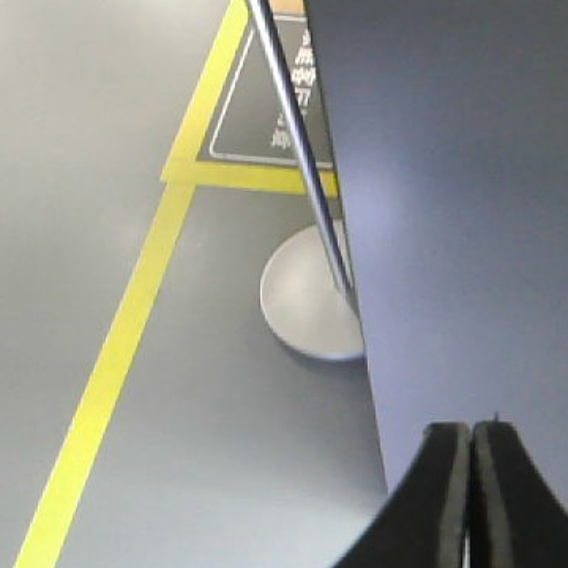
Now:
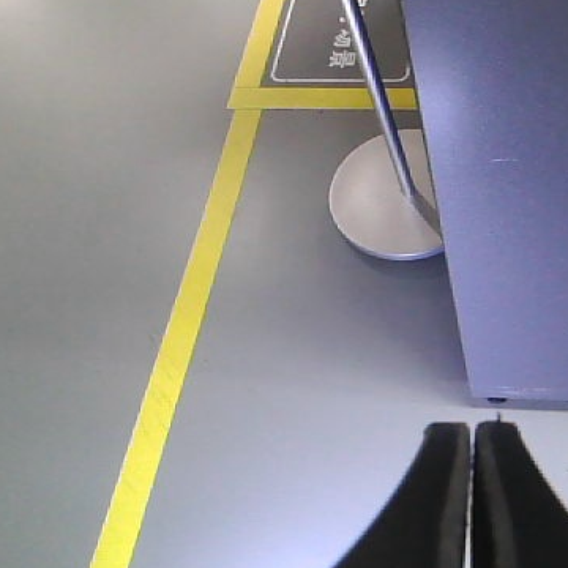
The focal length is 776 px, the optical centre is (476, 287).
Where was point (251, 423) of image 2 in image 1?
[157, 530]
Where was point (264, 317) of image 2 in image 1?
[180, 412]
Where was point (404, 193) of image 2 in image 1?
[339, 289]
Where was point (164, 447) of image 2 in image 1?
[61, 552]
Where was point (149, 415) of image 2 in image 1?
[46, 515]
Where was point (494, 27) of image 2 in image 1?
[438, 233]
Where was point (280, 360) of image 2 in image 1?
[193, 461]
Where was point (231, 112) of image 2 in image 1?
[163, 185]
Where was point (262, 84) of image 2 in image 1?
[199, 158]
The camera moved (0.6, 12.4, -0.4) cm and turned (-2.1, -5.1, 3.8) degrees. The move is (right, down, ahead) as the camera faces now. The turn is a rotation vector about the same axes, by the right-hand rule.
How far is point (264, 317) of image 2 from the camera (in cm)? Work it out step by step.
Same point in image 1: (180, 412)
Lens distortion: small
Without the rotation = (180, 412) rotated by (2.1, 5.1, -3.8) degrees = (266, 396)
Disparity in y = 396 - 317 = 79 px
Pixels from centre = 396 - 287 = 109 px
Depth = (focal length * move down - pixels from centre * move ahead) / disparity = (776 * 12.4 - 109 * (-0.4)) / 79 = (9622.4 - (-43.6)) / 79 = 9666 / 79 = 122.4 cm
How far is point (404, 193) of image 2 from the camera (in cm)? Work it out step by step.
Same point in image 1: (339, 289)
Lens distortion: small
Without the rotation = (339, 289) rotated by (2.1, 5.1, -3.8) degrees = (409, 267)
Disparity in y = 267 - 193 = 74 px
Pixels from centre = 267 - 287 = -20 px
Depth = (focal length * move down - pixels from centre * move ahead) / disparity = (776 * 12.4 - (-20) * (-0.4)) / 74 = (9622.4 - 8) / 74 = 9614.4 / 74 = 129.9 cm
